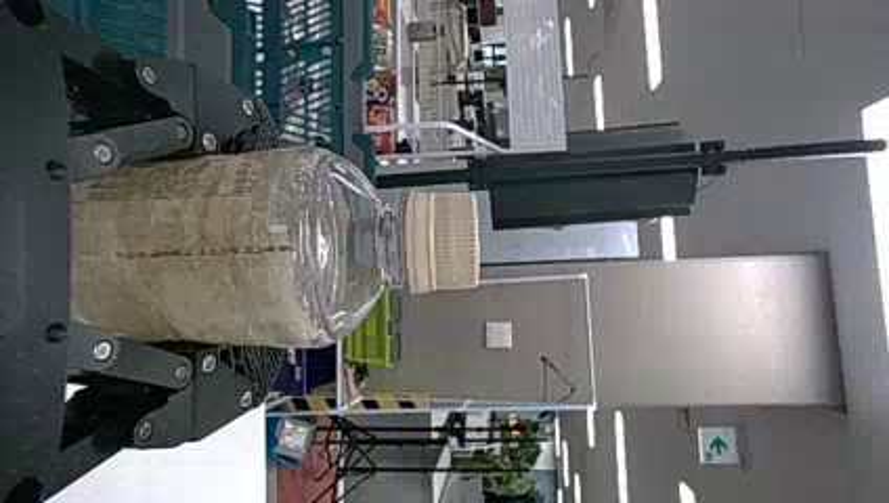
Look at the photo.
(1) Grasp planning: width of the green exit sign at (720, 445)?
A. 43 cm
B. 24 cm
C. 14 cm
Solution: B. 24 cm
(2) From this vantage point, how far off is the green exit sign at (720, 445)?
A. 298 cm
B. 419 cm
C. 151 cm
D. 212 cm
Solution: A. 298 cm
